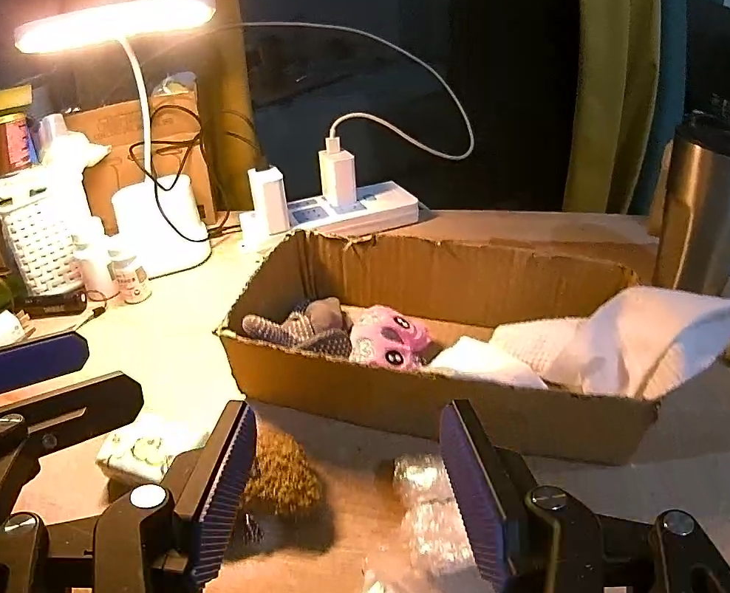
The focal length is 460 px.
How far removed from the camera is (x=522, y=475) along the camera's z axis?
0.09 meters

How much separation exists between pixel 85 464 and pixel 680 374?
36.1 centimetres

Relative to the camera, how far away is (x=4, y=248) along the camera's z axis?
0.38 meters

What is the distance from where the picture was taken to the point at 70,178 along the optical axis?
37.3cm

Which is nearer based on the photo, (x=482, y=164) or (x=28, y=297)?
(x=28, y=297)

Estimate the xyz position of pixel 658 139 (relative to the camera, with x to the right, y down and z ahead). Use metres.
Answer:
(0.657, -0.345, 0.817)

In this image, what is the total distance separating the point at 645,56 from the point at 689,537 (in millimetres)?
994

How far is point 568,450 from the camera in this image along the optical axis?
234mm

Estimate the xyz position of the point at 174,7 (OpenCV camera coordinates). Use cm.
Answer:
(-13.6, -20.8, 25.9)

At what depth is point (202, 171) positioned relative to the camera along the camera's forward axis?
488 mm

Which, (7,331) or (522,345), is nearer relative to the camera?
(522,345)

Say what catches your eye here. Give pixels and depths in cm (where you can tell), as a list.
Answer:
- white cloth [643,347]: 22.6 cm
- grey soft toy [306,325]
- cardboard box [428,406]: 23.7 cm
- pink soft toy [391,340]: 29.7 cm

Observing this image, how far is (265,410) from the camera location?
292mm

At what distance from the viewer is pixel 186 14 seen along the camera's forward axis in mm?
275

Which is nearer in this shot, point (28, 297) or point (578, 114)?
point (28, 297)

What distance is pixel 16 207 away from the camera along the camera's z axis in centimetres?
33.5

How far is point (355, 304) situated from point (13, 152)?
1.195 ft

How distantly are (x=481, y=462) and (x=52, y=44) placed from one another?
1.216 ft
